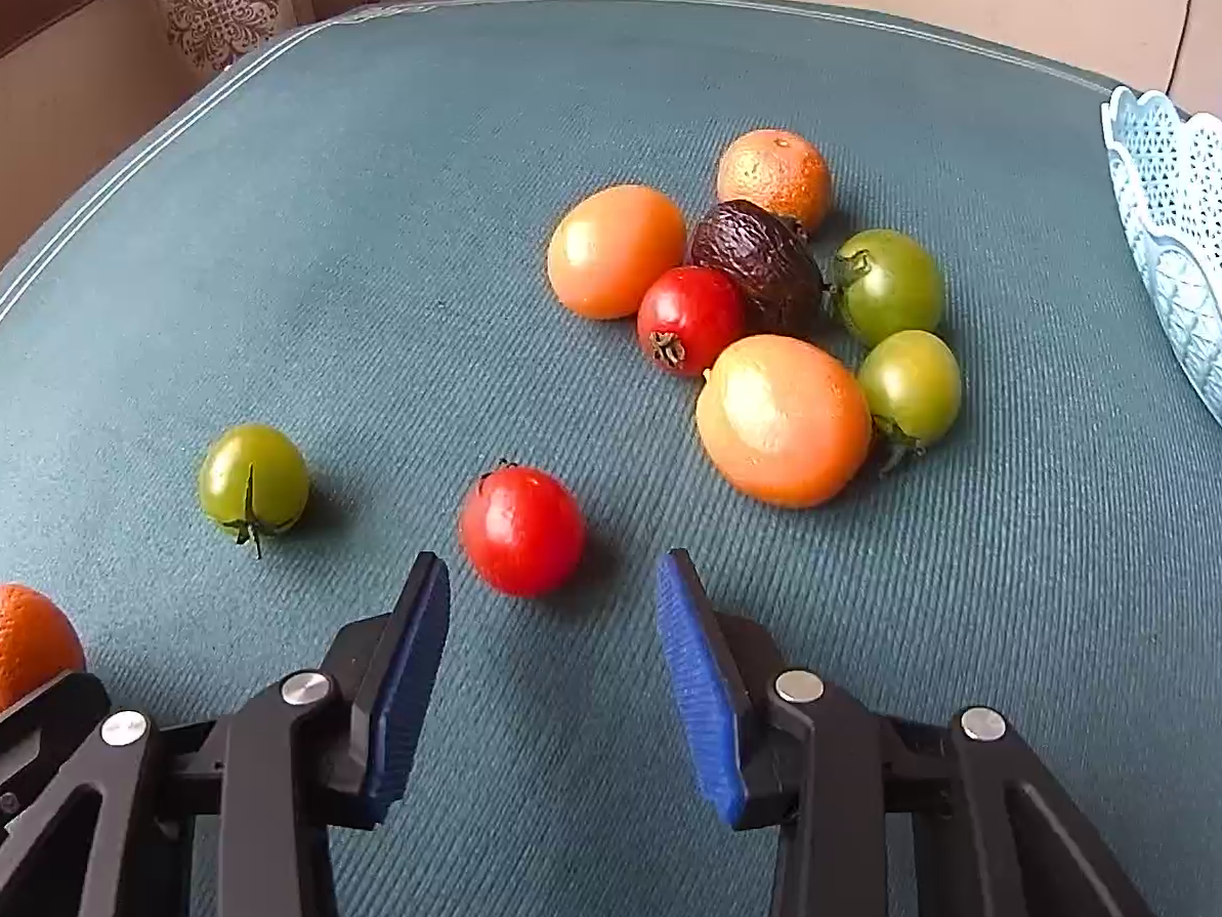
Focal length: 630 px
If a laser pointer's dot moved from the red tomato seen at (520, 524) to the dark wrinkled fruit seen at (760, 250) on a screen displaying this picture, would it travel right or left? Right
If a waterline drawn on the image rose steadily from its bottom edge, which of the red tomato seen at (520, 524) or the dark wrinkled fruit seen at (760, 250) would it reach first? The red tomato
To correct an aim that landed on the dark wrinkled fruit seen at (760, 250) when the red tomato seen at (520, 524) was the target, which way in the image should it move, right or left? Left
